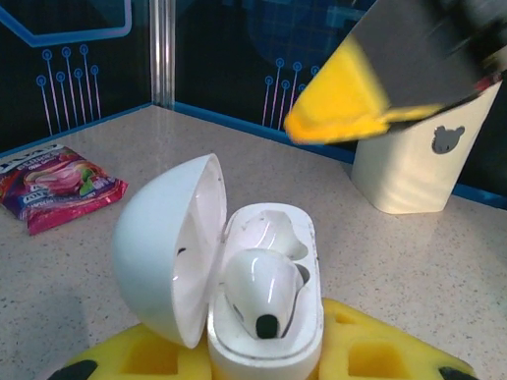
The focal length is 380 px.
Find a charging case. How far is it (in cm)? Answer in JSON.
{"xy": [175, 243], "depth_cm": 5.8}
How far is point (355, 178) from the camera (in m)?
0.60
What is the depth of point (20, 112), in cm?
61.0
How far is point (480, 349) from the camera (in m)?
0.35
